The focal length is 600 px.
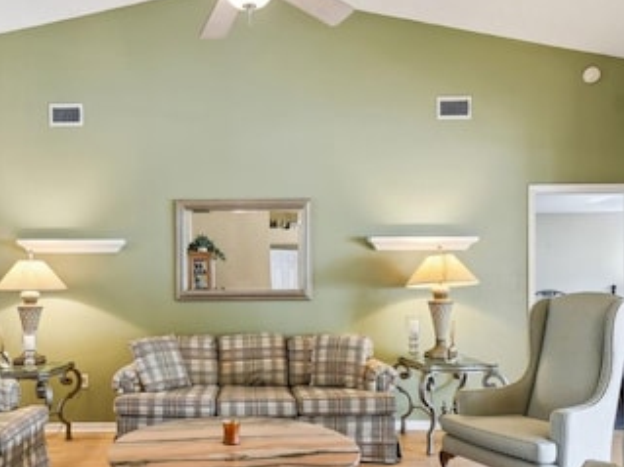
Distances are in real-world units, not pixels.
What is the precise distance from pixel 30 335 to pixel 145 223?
1.30 m

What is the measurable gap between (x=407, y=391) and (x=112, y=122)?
338cm

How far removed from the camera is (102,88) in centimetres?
506

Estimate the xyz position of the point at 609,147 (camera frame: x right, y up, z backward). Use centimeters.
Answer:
(245, 69, -549)

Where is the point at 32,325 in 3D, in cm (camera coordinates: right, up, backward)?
(-221, -72, -448)

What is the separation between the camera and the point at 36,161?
4952 millimetres

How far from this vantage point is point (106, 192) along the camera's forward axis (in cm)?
498

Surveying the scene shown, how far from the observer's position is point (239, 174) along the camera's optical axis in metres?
5.12

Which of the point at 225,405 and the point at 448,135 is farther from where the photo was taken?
the point at 448,135

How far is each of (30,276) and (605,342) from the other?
3.91 m

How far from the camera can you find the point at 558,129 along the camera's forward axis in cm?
546

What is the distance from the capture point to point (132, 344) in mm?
4363

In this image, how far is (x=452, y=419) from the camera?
3576 mm

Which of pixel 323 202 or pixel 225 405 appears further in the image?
pixel 323 202

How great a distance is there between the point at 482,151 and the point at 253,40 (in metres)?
2.14

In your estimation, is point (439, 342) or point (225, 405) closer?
point (225, 405)

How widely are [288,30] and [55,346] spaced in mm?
3308

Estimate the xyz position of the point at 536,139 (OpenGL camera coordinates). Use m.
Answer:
(1.85, 0.76, -5.43)

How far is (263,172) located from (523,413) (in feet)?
8.94

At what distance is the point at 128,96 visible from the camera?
200 inches

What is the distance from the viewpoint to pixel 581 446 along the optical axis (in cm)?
319
